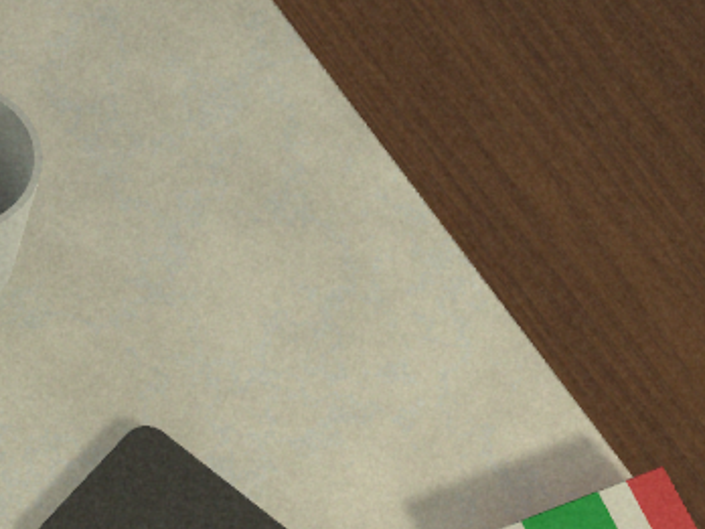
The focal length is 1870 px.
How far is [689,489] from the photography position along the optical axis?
1.49 metres

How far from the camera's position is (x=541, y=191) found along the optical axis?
160.8 cm

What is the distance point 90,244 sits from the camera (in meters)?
0.79

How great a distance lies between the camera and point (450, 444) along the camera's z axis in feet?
2.52

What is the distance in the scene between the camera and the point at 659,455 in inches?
59.18

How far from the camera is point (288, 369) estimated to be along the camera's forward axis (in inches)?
30.42

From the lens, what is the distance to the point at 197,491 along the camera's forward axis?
731 millimetres

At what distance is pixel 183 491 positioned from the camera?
0.73 metres
